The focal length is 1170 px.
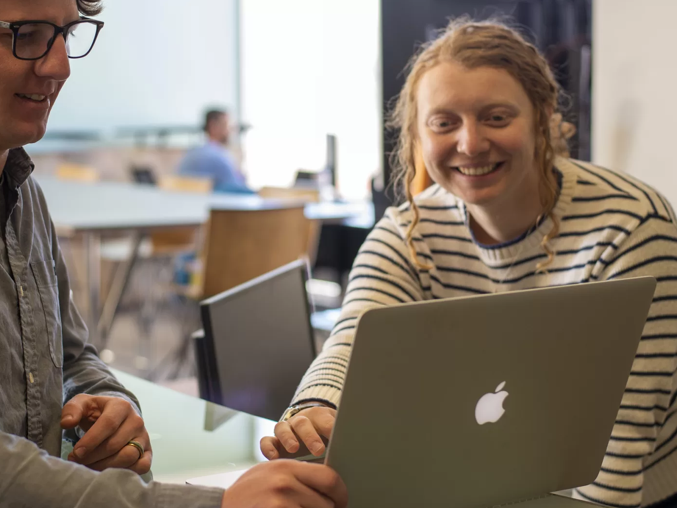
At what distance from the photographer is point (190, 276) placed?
20.1ft

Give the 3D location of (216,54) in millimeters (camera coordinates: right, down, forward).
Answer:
(-1048, -1716, 10029)

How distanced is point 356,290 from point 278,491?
0.91m

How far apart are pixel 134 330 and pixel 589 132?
160 inches

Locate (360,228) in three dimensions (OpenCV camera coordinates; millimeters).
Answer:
(109, -126, 5953)

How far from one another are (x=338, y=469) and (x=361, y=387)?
0.09m

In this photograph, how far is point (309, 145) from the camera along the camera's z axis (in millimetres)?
9294

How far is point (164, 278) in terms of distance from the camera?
8704 mm

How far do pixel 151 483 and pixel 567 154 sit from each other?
1.15 meters

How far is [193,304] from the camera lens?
6.97 meters

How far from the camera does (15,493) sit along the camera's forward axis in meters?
0.96

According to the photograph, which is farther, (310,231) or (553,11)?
(310,231)

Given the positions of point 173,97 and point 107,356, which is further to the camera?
point 173,97

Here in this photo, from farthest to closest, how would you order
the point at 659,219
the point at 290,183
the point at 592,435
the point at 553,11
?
the point at 290,183
the point at 553,11
the point at 659,219
the point at 592,435

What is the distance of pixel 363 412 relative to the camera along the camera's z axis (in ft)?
3.36

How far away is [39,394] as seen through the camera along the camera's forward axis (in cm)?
124

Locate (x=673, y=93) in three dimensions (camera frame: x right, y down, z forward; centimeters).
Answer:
(89, -43, 319)

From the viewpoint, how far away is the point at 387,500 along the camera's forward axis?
1117 mm

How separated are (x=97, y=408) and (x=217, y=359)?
0.53 meters

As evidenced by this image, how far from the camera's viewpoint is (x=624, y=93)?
130 inches

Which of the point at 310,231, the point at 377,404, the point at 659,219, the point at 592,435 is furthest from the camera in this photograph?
the point at 310,231

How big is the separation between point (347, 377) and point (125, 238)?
6.36 meters

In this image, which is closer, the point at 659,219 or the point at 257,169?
the point at 659,219
